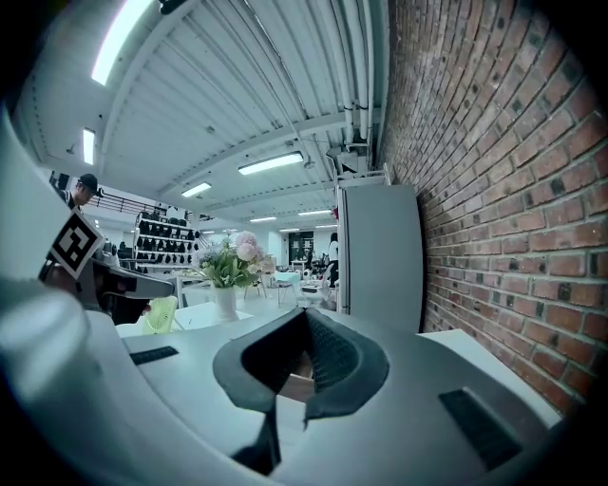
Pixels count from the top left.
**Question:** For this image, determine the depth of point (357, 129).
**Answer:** 166.6 cm

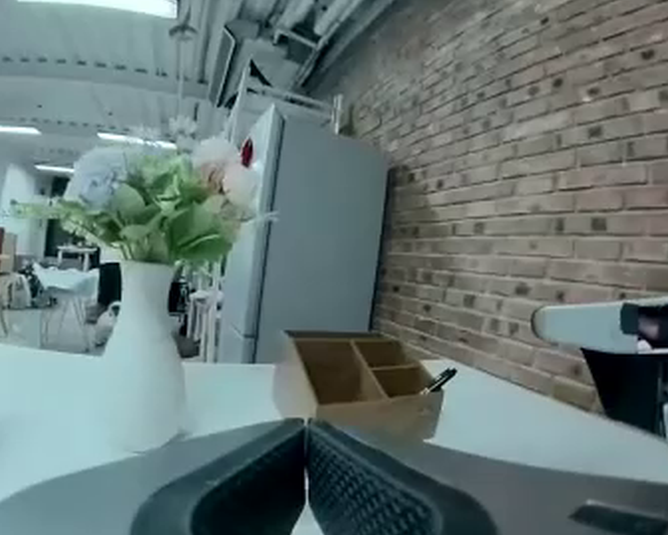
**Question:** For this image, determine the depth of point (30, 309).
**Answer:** 248.0 cm

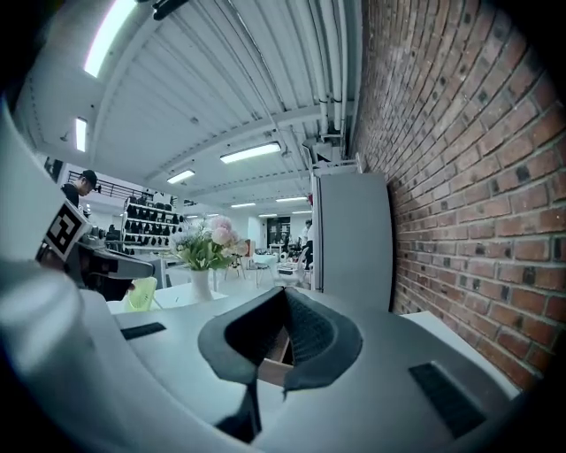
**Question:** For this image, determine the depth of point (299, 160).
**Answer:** 313.2 cm

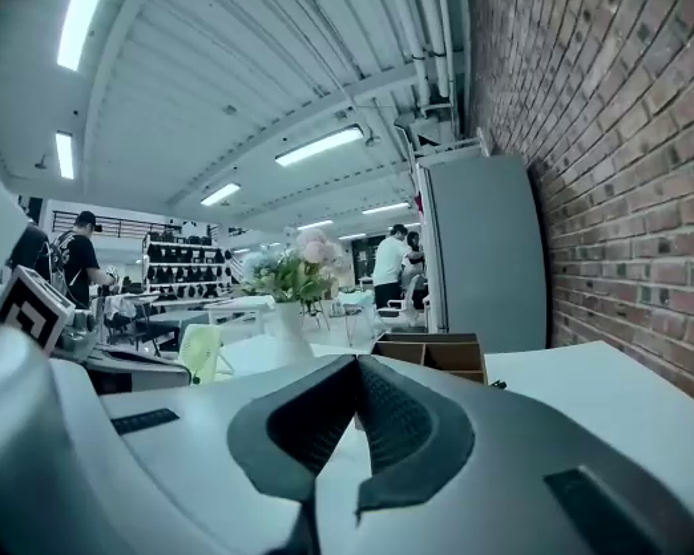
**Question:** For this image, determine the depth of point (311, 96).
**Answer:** 171.5 cm

